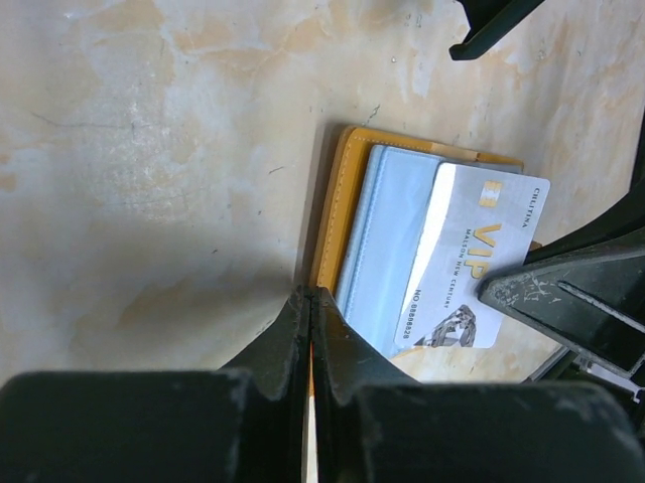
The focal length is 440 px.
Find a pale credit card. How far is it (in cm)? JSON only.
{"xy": [487, 201], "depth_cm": 18.1}
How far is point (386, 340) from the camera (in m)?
0.18
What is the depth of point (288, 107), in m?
0.13
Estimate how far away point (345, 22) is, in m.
0.14
